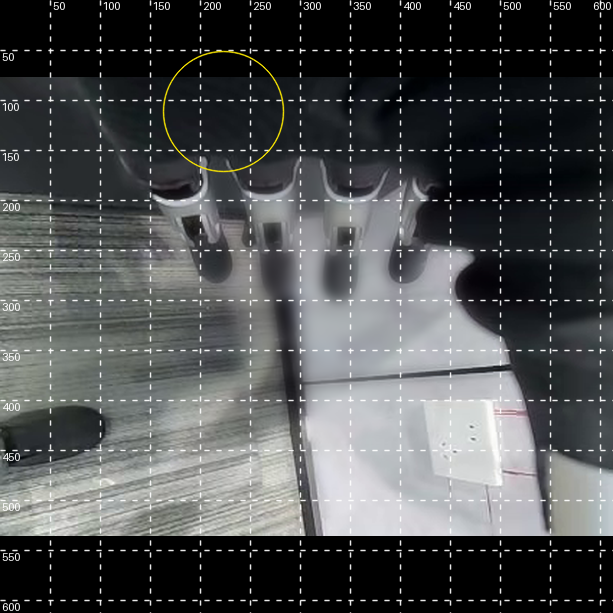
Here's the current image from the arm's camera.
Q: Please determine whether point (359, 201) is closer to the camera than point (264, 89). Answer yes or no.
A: No.
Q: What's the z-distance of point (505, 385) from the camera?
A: 402 mm.
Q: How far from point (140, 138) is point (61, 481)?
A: Roughly 617 mm in a straight line.
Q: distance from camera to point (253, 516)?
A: Roughly 684 mm.
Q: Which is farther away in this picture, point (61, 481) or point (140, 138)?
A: Point (61, 481), by depth.
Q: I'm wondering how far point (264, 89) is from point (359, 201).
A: I'd say 85 mm.
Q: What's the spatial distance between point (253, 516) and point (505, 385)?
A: About 466 mm.
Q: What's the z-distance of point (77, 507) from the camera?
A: Approximately 572 mm.
